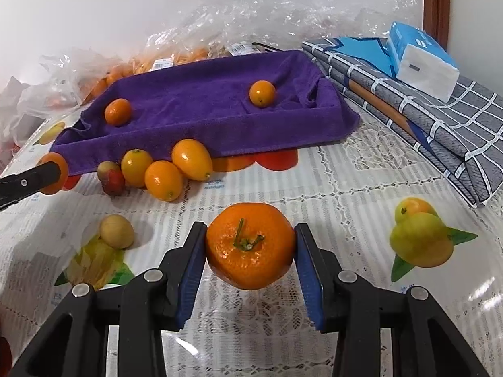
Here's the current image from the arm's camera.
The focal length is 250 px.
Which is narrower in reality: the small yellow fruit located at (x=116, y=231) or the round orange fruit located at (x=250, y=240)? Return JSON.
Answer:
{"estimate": "small yellow fruit"}
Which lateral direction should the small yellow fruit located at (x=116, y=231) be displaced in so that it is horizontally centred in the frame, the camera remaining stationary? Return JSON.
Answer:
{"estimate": "right"}
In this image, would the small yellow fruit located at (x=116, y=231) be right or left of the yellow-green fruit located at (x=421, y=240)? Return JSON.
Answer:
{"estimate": "left"}
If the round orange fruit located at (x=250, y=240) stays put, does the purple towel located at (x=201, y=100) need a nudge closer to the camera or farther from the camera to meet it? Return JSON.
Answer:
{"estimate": "closer"}
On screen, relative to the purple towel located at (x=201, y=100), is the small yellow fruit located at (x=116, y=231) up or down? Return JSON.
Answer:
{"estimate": "down"}
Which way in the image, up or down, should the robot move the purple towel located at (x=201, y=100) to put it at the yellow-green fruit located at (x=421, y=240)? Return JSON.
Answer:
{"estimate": "down"}
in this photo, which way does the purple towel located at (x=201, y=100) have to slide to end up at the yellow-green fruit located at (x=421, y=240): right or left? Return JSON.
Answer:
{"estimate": "right"}
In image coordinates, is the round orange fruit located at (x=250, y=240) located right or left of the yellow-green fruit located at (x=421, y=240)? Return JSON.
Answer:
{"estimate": "left"}
